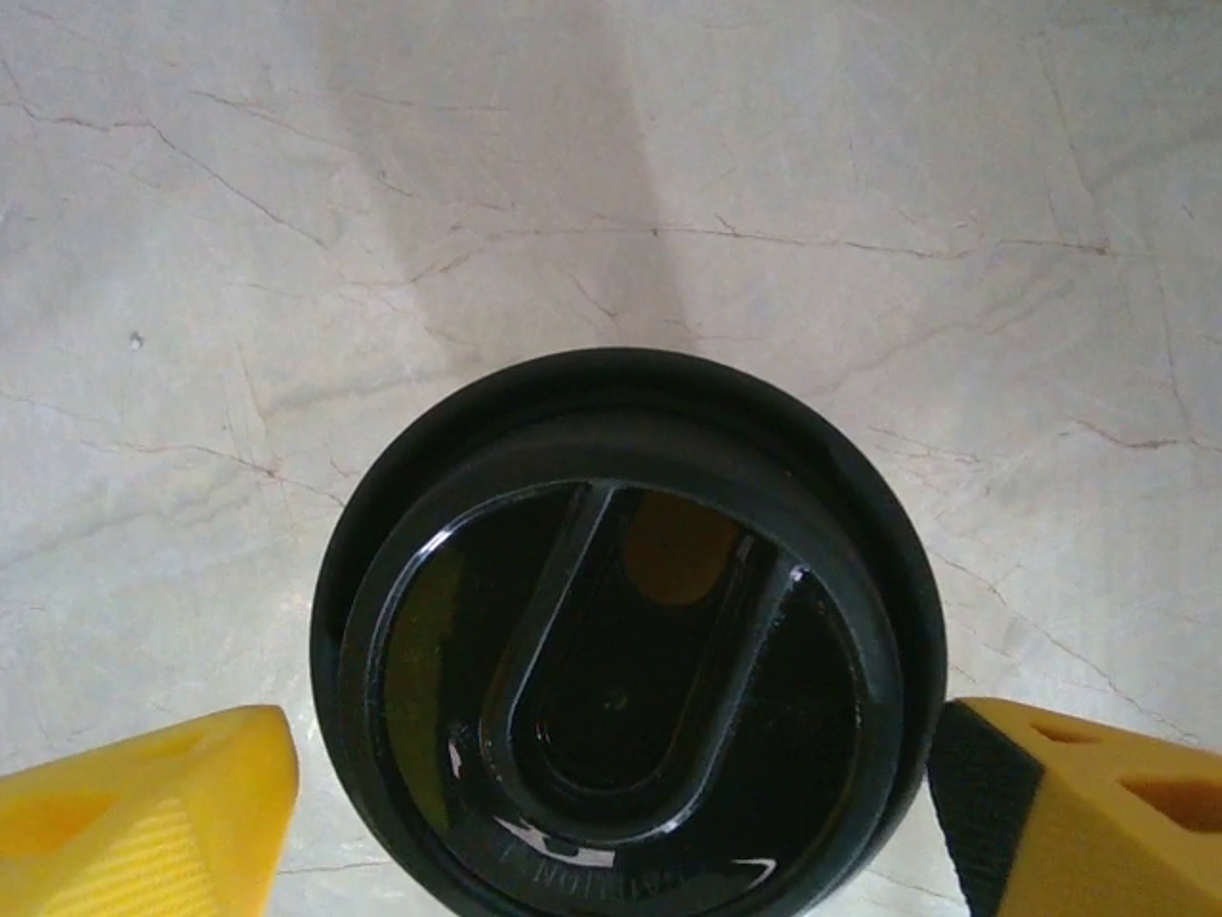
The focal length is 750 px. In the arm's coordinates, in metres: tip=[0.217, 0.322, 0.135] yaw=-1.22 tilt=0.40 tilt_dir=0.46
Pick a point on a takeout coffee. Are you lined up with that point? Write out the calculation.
Takeout coffee: pixel (631, 669)
Going straight down, the gripper lands at: (615, 730)
Error right in the image ≈ 0.002 m
Error up in the image ≈ 0.008 m
Image right, in the arm's axes = (cos(yaw), sin(yaw)) = (cos(-1.22), sin(-1.22)) = (0.344, -0.939)
Image up, in the arm's axes = (-sin(yaw), cos(yaw)) = (0.939, 0.344)
Move = error right × image right + error up × image up = 0.002 × (0.344, -0.939) + 0.008 × (0.939, 0.344) = (0.008, 0.001) m
Target = tip + move = (0.217, 0.322) + (0.008, 0.001) = (0.225, 0.323) m
Length of the move = √(0.008² + 0.001²) = 0.008 m
Lined up (within 0.02 m)? 0.008 < 0.02, so yes
